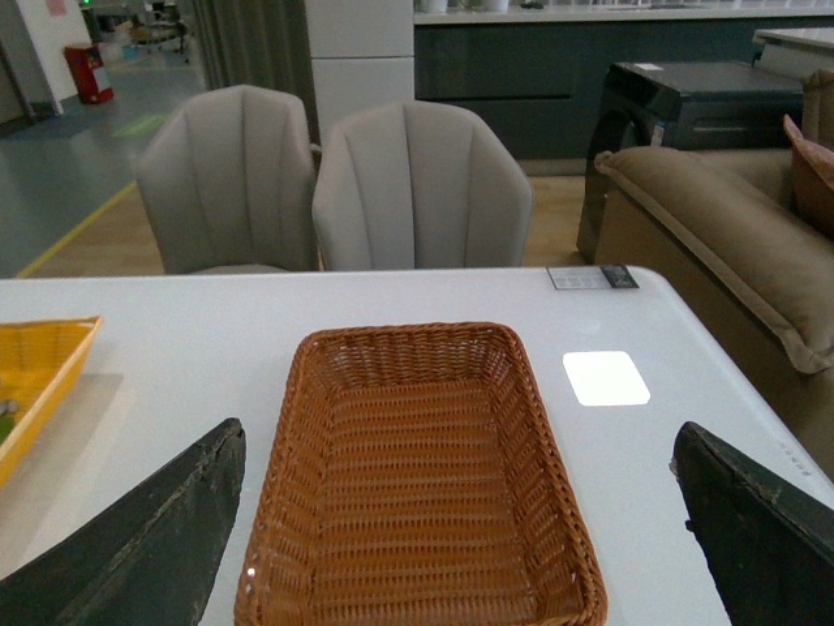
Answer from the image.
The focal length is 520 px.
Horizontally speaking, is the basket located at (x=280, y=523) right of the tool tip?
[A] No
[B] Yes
A
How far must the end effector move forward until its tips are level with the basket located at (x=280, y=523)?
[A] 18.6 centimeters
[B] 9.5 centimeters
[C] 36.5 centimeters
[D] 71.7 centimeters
A
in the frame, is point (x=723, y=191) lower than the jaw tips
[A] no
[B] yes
A
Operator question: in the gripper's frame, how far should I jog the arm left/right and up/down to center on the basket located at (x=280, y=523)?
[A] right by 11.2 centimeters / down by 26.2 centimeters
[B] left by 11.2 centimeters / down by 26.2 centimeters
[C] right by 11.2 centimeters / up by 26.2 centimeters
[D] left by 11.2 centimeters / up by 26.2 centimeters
B
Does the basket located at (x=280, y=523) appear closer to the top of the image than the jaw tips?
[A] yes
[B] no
B
